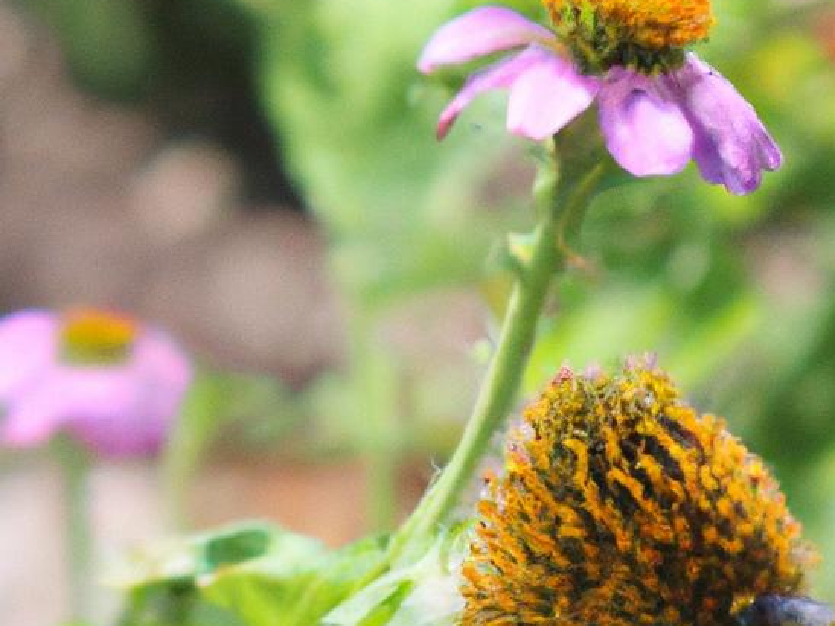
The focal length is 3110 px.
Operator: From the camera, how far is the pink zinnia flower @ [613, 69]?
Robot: 39.3 cm
